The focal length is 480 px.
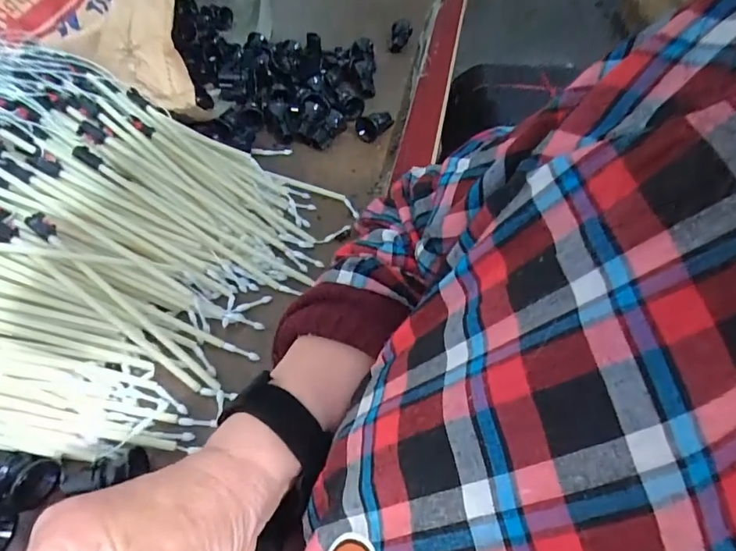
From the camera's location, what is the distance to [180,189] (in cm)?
42.6

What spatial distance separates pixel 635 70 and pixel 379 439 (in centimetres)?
17.9

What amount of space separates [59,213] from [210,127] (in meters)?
0.198

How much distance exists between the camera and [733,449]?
112 mm

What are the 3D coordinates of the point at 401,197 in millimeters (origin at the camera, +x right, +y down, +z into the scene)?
(24, -54, 329)

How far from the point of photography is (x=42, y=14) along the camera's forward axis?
20.63 inches

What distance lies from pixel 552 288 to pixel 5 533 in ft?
1.107

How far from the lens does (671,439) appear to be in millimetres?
128

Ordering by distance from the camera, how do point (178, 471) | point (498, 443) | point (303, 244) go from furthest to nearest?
point (303, 244), point (178, 471), point (498, 443)

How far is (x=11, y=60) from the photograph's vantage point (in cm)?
42.6

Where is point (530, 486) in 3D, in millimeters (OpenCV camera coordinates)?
(51, 66, 149)

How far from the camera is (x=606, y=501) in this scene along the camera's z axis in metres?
0.133

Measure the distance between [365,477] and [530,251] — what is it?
4.43 inches

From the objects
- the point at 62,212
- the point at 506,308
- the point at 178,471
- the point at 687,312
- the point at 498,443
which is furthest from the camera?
the point at 62,212

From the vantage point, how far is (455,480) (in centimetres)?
16.6

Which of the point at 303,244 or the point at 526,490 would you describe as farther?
the point at 303,244

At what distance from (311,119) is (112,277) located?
0.921ft

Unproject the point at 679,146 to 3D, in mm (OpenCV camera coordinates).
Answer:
(106, -44, 162)

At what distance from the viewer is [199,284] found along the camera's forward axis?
15.85 inches

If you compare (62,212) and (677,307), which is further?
(62,212)

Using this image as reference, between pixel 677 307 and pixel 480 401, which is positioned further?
pixel 480 401

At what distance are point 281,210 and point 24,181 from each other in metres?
0.210

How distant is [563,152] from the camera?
0.639 ft
